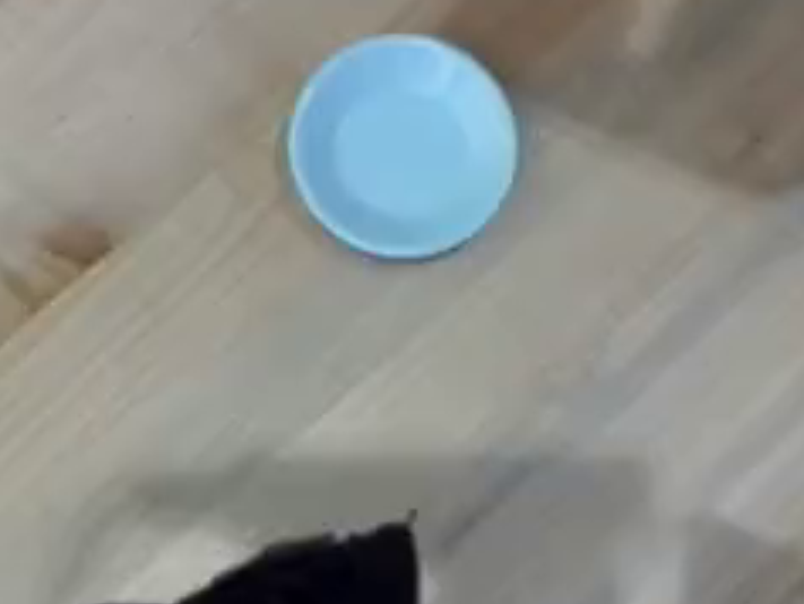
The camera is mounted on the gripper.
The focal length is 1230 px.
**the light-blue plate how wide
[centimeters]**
8.1

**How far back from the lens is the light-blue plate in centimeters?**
43.5

